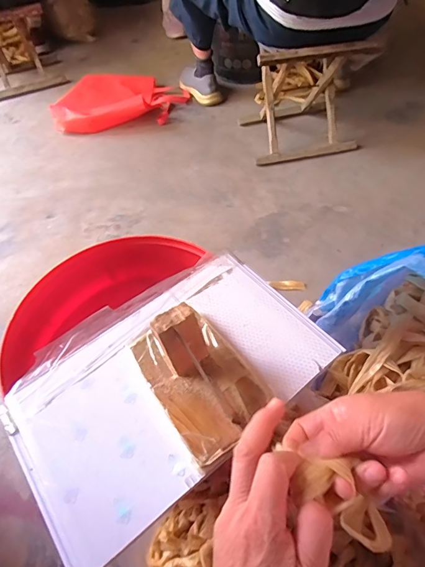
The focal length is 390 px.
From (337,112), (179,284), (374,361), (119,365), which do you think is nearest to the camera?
(119,365)

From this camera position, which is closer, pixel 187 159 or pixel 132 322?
pixel 132 322

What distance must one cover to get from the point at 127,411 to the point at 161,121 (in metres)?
1.182

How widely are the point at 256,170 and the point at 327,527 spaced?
3.406 ft

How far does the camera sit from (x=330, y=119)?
1.181 meters

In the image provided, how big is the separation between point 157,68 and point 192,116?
1.544 feet

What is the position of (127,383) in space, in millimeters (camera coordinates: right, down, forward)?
(-87, 103, 404)

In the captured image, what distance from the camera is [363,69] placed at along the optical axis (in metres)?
1.454

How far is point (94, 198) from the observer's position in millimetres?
1173

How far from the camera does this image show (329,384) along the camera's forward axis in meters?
0.724

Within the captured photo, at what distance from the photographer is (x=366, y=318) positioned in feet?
2.652

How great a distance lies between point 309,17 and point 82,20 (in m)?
1.470

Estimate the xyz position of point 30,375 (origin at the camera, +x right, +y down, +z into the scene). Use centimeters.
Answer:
(-19.4, 9.8, 41.9)

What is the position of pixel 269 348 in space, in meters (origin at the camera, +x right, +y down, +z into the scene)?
(0.060, 0.068, 0.412)

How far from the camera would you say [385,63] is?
1.435 m

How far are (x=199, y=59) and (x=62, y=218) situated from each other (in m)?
0.714

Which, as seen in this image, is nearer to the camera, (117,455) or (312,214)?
(117,455)

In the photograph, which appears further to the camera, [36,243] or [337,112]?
[337,112]

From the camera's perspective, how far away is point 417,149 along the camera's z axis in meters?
1.143

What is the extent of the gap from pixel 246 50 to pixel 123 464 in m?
1.407

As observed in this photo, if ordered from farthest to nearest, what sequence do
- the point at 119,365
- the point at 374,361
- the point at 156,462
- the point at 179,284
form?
the point at 374,361
the point at 179,284
the point at 119,365
the point at 156,462

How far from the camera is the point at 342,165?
114.3 cm

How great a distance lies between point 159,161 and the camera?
122.2 centimetres
